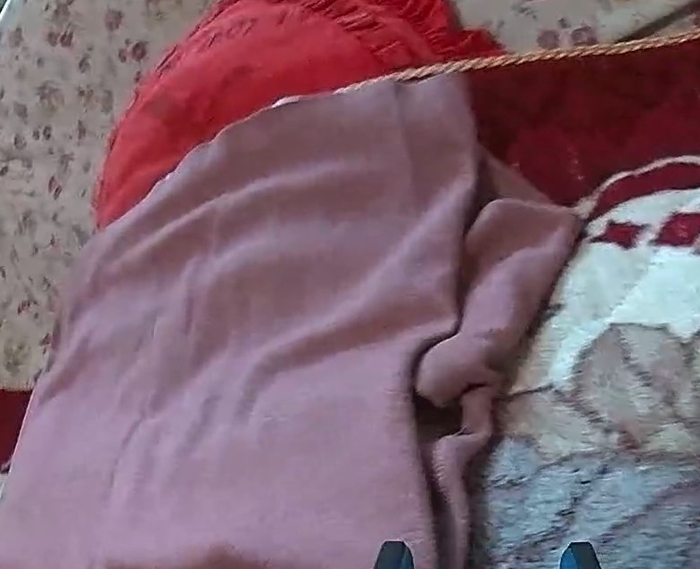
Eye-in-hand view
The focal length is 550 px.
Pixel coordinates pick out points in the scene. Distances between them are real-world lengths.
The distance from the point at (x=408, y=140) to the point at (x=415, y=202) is 3.3 centimetres.
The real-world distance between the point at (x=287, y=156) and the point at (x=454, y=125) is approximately 8.7 centimetres.
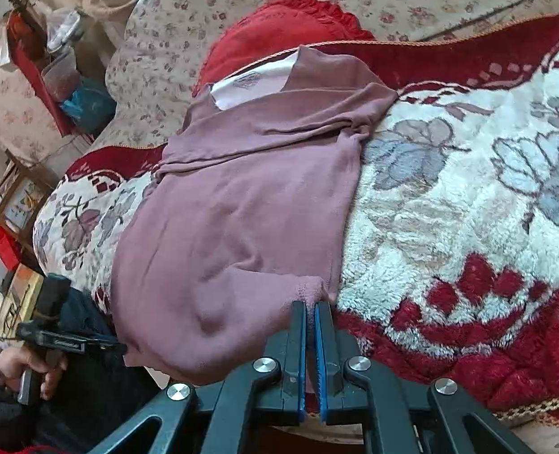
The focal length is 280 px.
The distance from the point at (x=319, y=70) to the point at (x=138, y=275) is 38.4 centimetres.
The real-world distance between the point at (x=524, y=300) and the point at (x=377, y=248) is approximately 12.3 centimetres.
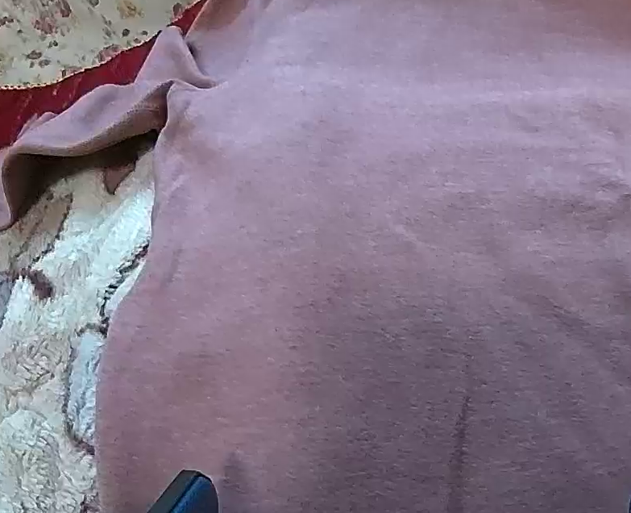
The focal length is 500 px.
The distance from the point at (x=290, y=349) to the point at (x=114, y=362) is 5.5 centimetres.
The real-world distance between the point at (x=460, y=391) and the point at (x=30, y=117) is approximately 42.7 centimetres.
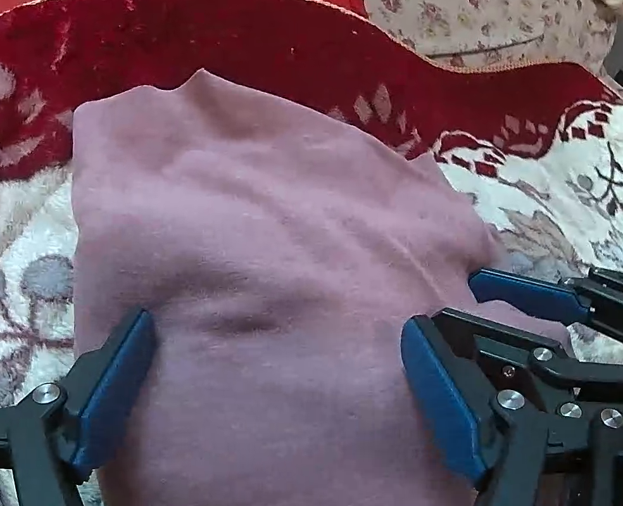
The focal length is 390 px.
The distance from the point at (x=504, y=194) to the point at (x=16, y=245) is 36.3 centimetres.
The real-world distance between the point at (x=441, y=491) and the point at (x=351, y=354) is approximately 5.4 centimetres.
